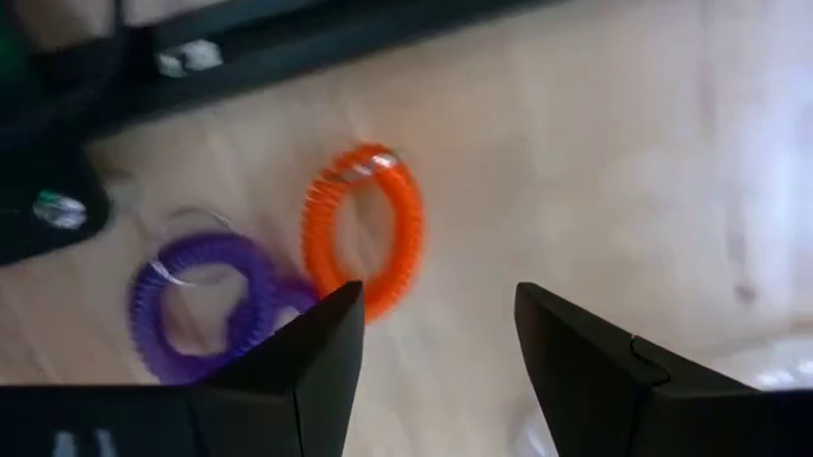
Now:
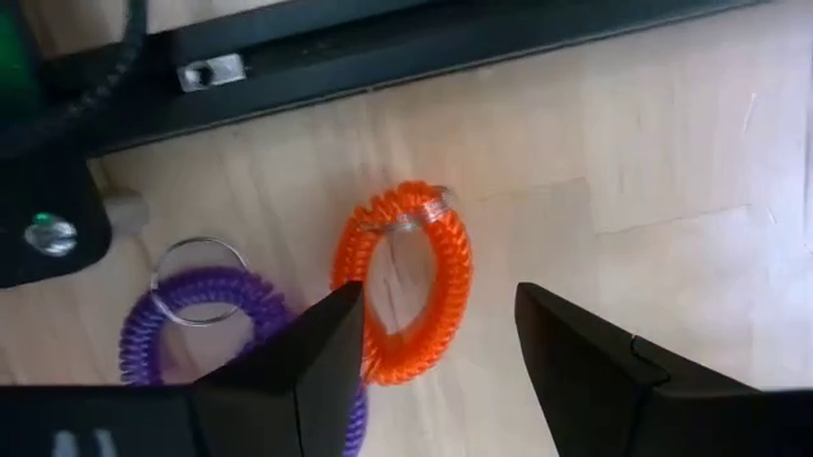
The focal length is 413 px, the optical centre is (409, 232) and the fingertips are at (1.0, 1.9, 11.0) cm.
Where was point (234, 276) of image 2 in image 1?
[226, 240]
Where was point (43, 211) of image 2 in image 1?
[47, 188]
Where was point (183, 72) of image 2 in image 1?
[165, 60]
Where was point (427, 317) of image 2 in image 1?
[390, 262]
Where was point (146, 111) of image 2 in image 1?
[136, 96]
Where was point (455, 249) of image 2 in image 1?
[411, 205]
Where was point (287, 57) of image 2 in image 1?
[257, 41]
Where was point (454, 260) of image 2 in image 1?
[410, 215]
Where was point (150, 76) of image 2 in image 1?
[136, 65]
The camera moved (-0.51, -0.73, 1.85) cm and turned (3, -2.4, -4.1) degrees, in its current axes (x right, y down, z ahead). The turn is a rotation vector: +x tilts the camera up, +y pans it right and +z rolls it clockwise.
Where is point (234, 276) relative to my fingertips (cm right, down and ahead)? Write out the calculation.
Match in image 1: (226, 240)
Lens distortion: small
With the camera's turn undone = (226, 240) rotated by (-3, 2.4, 4.1) degrees = (245, 249)
Disparity in y = 249 - 276 = -27 px
Pixels from centre = 249 - 232 = 17 px
Depth = (focal length × move down - pixels from centre × move ahead) / disparity = (413 × (-0.73) - 17 × 1.85) / (-27) = (-301.49 - 31.45) / (-27) = -332.94 / (-27) = 12.3 cm
Right of the camera = (x - centre x) × depth / focal length = (234 - 409) × 12.3 / 413 = -5.2 cm
Down from the camera = (y - centre y) × depth / focal length = (276 - 232) × 12.3 / 413 = 1.3 cm
Offset = (right, down, depth) - fingertips = (-5.2, 1.3, 12.3) - (1.0, 1.9, 11.0) = (-6.2, -0.6, 1.3) cm
Is that point where the fingertips would close? no
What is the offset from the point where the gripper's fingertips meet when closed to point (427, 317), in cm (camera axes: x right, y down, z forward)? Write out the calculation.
Match in image 1: (390, 262)
Lens distortion: small
With the camera's turn undone = (390, 262) rotated by (-3, 2.4, 4.1) degrees = (404, 283)
Disparity in y = 283 - 317 = -34 px
Pixels from centre = 283 - 232 = 51 px
Depth = (focal length × move down - pixels from centre × move ahead) / disparity = (413 × (-0.73) - 51 × 1.85) / (-34) = (-301.49 - 94.35) / (-34) = -395.84 / (-34) = 11.6 cm
Right of the camera = (x - centre x) × depth / focal length = (427 - 409) × 11.6 / 413 = 0.5 cm
Down from the camera = (y - centre y) × depth / focal length = (317 - 232) × 11.6 / 413 = 2.4 cm
Offset = (right, down, depth) - fingertips = (0.5, 2.4, 11.6) - (1.0, 1.9, 11.0) = (-0.5, 0.5, 0.6) cm
Is that point where the fingertips would close? yes
